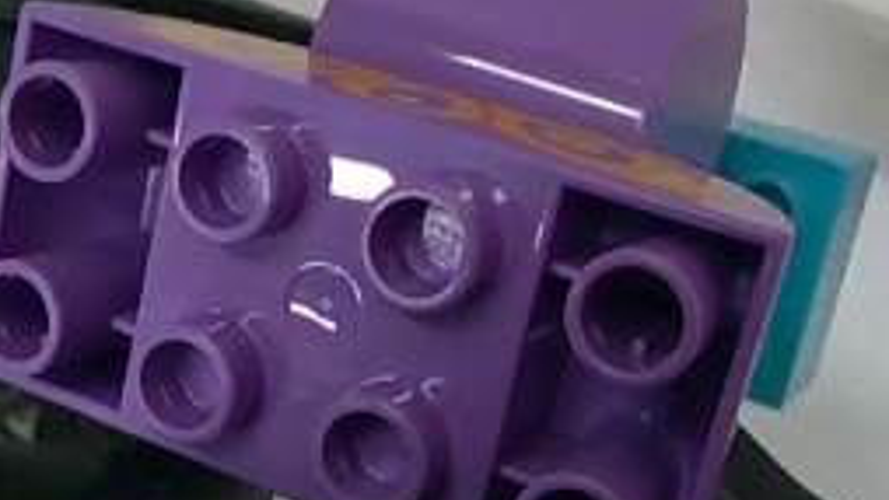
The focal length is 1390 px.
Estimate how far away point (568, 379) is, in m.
0.11
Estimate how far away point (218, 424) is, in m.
0.10
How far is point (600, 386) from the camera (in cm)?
10.5
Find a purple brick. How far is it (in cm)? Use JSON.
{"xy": [449, 316], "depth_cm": 10.1}
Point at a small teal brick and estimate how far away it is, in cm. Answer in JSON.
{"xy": [817, 176], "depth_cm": 15.0}
